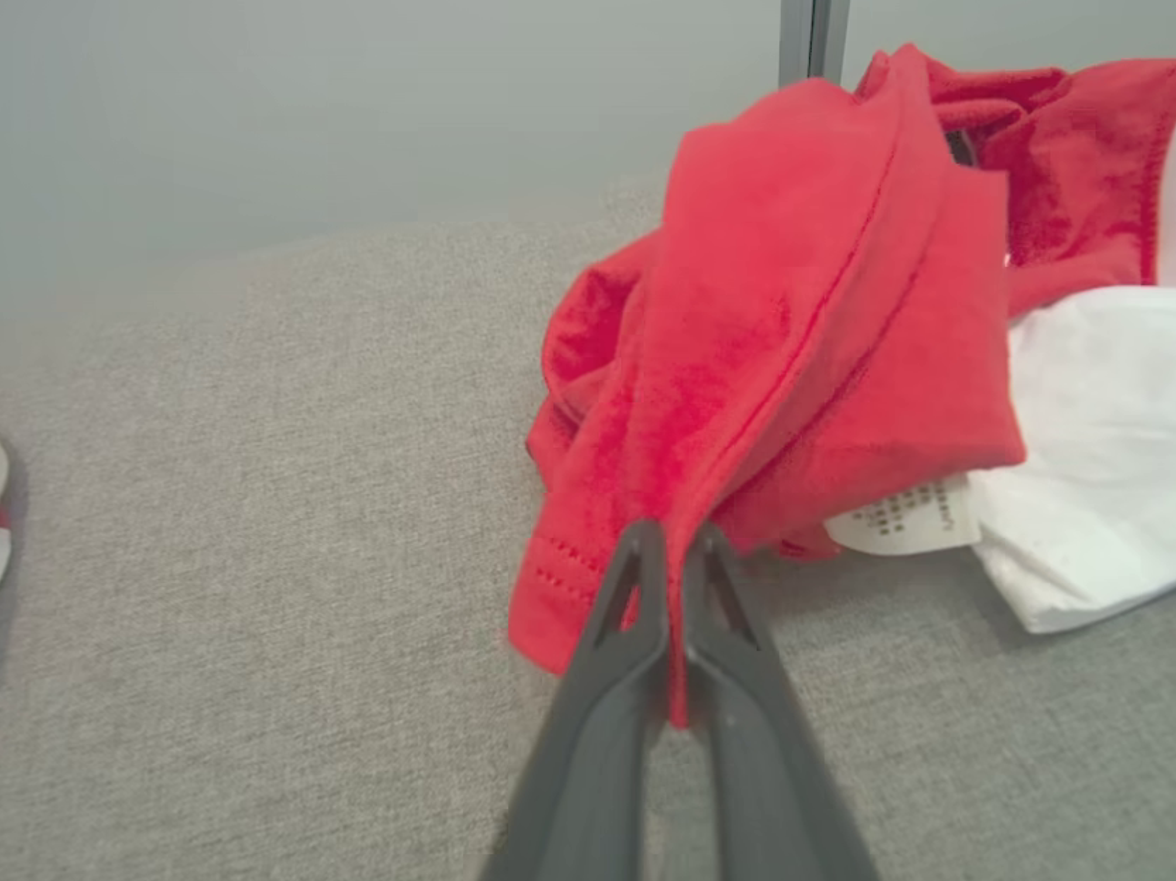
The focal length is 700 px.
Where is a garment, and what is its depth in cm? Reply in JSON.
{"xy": [780, 340], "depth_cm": 11.0}
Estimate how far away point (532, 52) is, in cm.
54.0
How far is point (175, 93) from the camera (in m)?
0.489
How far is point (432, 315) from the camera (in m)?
0.263
